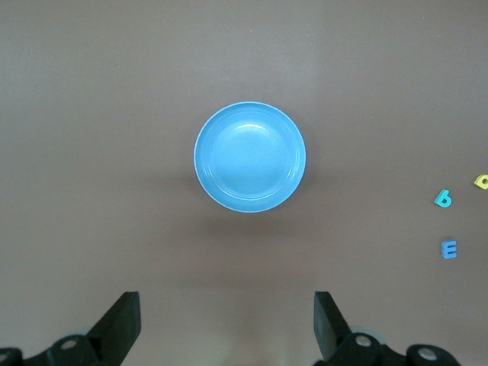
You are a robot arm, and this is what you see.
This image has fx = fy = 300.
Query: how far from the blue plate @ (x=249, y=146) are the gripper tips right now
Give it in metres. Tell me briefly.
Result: About 0.394 meters straight-line.
